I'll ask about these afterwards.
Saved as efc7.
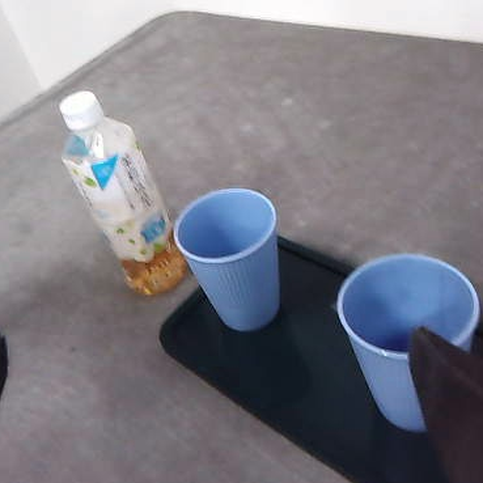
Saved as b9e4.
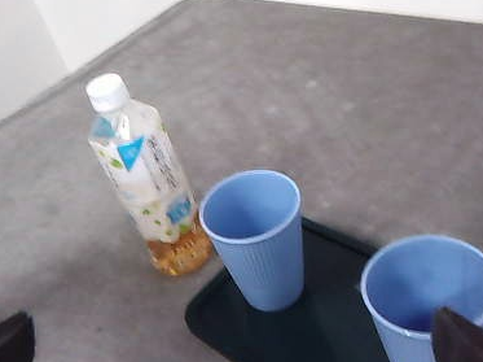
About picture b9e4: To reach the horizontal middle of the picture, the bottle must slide right.
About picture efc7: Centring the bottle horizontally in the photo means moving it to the right.
